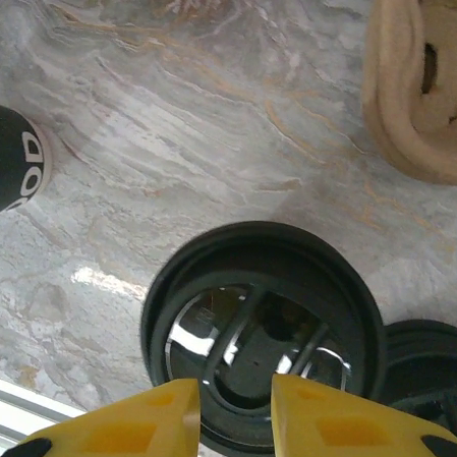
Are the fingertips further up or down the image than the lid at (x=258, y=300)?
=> In the image, the fingertips appear further down.
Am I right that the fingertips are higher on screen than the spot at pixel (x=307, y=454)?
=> Yes.
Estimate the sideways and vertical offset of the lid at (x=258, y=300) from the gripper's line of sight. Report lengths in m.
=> The move is 0.007 meters right and 0.004 meters up.
